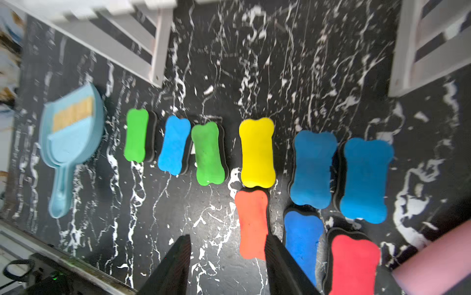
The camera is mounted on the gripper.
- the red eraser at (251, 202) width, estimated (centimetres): 3.0
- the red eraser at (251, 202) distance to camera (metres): 0.186
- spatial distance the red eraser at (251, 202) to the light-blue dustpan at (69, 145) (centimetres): 32.1
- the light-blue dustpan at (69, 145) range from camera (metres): 0.284
